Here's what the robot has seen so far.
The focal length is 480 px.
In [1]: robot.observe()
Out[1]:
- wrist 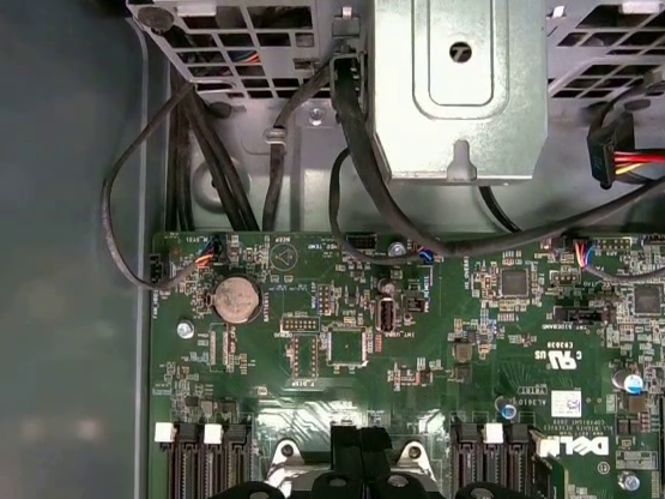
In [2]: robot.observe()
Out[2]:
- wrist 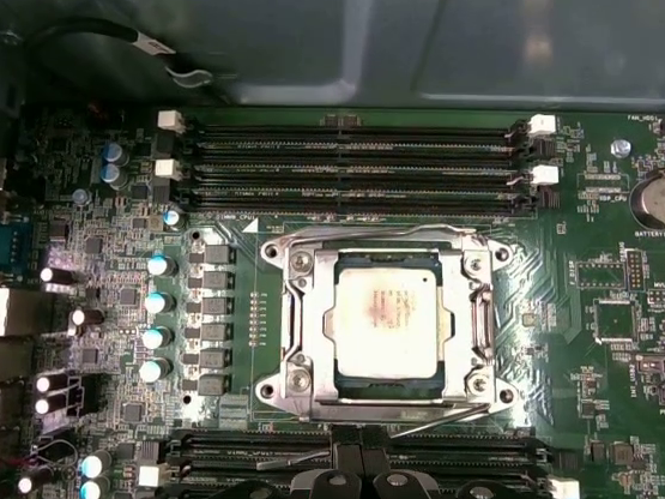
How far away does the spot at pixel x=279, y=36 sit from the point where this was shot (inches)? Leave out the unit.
6.4
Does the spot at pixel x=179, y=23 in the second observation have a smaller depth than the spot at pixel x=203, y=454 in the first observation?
Yes
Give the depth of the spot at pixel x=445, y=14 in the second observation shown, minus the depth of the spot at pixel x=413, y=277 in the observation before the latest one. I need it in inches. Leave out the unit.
-2.7
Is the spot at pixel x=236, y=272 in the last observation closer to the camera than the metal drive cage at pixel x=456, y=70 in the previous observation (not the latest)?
No
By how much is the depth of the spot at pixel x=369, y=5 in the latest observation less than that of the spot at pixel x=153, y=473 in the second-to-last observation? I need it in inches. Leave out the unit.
2.7
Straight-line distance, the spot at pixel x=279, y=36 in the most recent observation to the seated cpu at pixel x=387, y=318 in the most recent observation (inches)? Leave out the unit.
4.3
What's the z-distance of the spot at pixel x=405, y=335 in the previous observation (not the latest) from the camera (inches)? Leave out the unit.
8.3
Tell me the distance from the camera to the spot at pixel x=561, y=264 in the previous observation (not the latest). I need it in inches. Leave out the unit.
8.3
